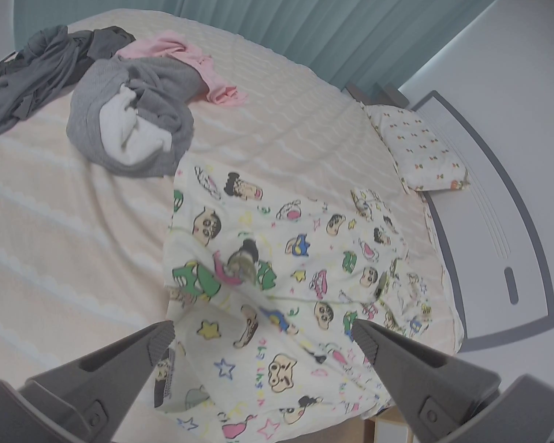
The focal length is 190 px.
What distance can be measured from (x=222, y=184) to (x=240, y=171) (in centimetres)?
3.9

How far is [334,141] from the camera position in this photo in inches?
21.47

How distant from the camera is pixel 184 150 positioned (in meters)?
0.256

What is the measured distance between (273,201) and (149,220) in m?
0.179

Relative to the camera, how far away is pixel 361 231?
1.288 ft

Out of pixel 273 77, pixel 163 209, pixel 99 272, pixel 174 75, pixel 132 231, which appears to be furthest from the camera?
pixel 273 77

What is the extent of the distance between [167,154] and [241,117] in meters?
0.220

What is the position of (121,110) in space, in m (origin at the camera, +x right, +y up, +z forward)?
(-0.184, 0.138, 0.165)

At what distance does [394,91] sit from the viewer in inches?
45.77

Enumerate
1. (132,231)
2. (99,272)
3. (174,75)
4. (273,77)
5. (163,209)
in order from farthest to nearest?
(273,77)
(174,75)
(163,209)
(132,231)
(99,272)

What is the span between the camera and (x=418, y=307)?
15.28 inches

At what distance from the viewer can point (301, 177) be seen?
1.224ft

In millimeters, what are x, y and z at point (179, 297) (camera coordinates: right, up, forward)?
(-93, -74, 161)

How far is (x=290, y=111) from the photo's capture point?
0.502 meters

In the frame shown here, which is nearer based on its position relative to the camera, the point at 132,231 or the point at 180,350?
the point at 180,350

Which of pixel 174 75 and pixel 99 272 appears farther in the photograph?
pixel 174 75

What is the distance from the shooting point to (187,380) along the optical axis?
0.139m

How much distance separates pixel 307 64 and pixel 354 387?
1.584 meters

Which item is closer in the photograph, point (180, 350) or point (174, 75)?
point (180, 350)

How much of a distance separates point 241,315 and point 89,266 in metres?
0.173

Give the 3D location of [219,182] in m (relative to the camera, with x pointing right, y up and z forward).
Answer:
(-0.082, 0.057, 0.265)

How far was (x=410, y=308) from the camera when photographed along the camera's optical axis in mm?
369

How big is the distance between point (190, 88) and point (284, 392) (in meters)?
0.491
